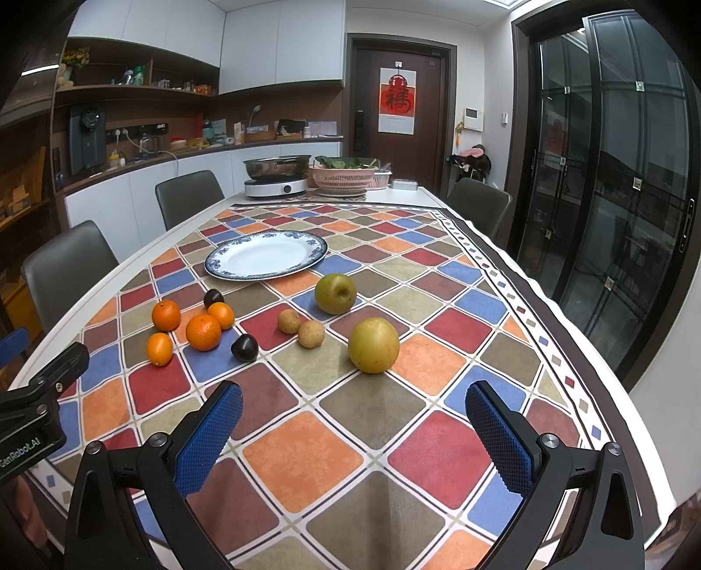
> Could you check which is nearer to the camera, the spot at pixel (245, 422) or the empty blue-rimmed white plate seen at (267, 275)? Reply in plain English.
The spot at pixel (245, 422) is in front.
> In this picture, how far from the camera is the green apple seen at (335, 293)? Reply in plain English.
Around 0.297 m.
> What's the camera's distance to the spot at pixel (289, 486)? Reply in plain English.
The depth is 0.150 m.
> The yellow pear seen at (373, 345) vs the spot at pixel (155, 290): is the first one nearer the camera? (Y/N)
Y
